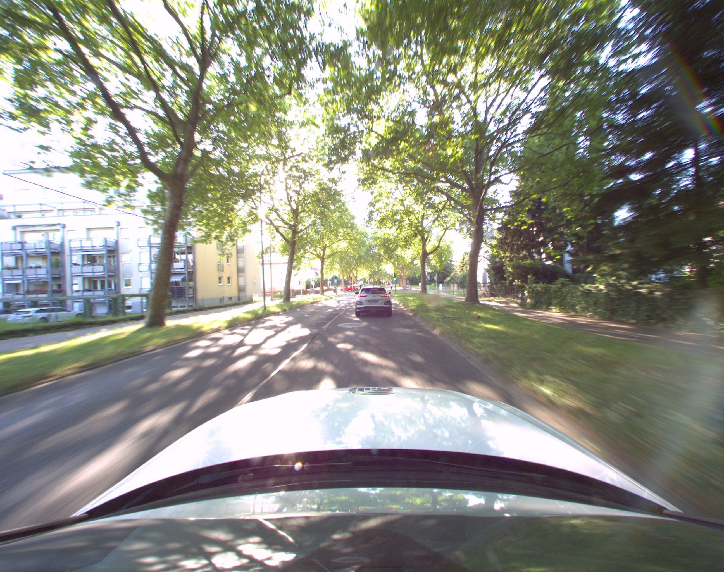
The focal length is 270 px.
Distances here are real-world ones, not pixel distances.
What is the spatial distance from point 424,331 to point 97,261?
39.1 metres

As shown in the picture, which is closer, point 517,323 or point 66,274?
point 517,323

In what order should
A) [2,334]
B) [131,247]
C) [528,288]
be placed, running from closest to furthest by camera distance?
1. [2,334]
2. [528,288]
3. [131,247]

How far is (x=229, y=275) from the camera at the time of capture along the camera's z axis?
119 feet

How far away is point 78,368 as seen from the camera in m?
5.20

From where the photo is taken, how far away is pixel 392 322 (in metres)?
11.2

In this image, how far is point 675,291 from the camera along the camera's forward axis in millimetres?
9985

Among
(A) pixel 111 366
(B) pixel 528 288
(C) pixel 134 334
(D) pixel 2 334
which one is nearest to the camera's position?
(A) pixel 111 366

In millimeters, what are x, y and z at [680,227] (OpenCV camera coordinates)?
(9366, -1678, 8101)

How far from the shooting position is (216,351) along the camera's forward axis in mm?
6595

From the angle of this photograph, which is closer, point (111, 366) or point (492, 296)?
point (111, 366)

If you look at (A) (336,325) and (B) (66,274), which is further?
(B) (66,274)

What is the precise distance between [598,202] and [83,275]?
42.9 m

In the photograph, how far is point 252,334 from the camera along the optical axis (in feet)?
29.4

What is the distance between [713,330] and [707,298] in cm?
104

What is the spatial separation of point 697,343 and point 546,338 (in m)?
5.43

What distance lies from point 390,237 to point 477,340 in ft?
107

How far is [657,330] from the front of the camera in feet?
31.7

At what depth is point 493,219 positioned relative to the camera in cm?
1697

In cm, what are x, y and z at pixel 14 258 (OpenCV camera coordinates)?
(-3965, -292, 3049)

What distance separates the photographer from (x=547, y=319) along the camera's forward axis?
13.0 meters

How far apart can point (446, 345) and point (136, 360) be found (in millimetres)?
7004

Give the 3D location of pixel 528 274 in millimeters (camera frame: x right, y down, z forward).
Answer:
(11378, -663, 19147)
